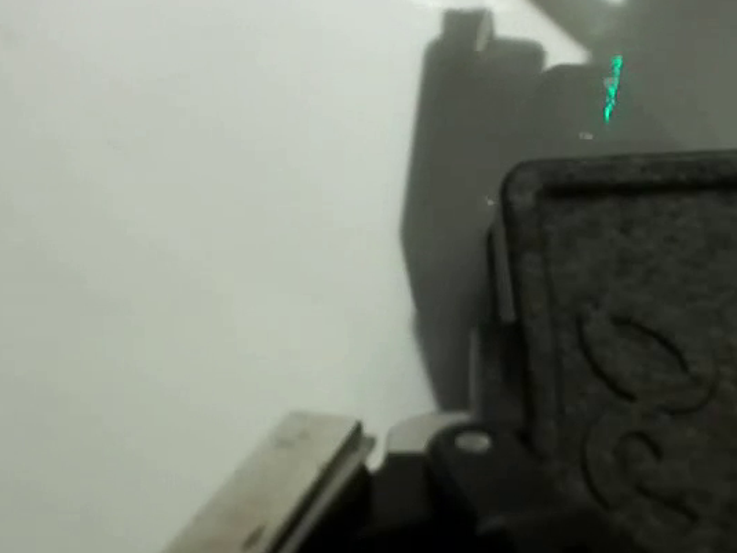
The nearer to the camera, of the dark felt eraser seen at [650, 270] and pixel [284, 432], is pixel [284, 432].
The distance from the dark felt eraser seen at [650, 270] to pixel [394, 497] is 6.4 cm.
distance from pixel [619, 546] to pixel [364, 533] is roughly 3.2 cm
Along the camera's viewing axis, pixel [619, 546] is 9.4 cm out.
The distance separating pixel [284, 432] and pixel [267, 517] is roughly 1.6 cm.
